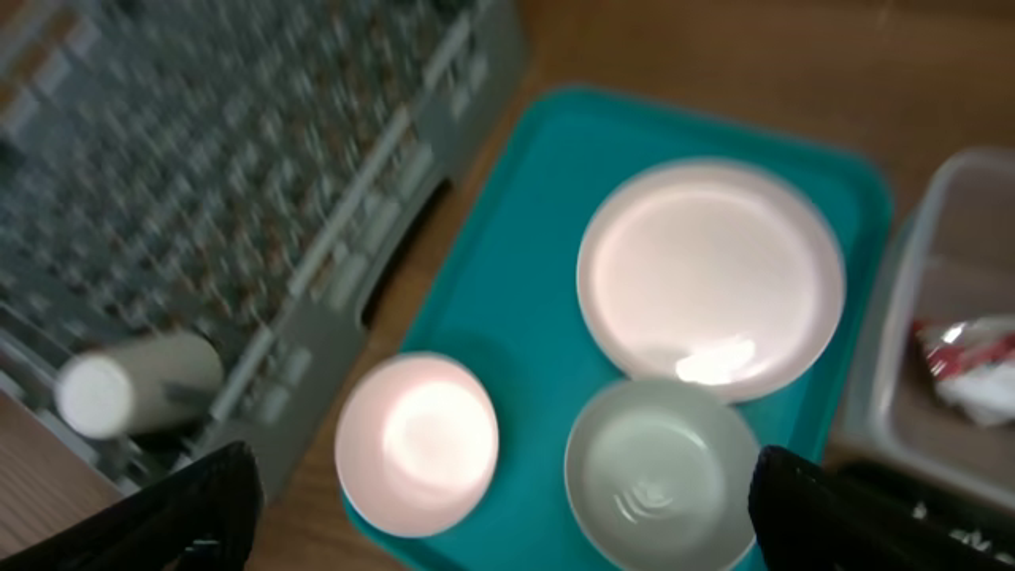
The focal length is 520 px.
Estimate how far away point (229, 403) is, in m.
0.342
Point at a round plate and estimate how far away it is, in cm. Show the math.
Pixel: (714, 287)
Edge pixels: (581, 246), (840, 306)
Size in the image = √((840 - 581)² + (306 - 246)²) = 266 px
Real size ≈ 18.5 cm
Depth = focal length · real size / size in the image = 520 · 18.5 / 266 = 36.2 cm
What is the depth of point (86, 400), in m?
0.353
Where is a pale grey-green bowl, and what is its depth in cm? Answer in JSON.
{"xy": [660, 459], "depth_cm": 35.3}
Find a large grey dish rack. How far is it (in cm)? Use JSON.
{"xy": [238, 140], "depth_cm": 54.2}
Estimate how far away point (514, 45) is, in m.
0.481
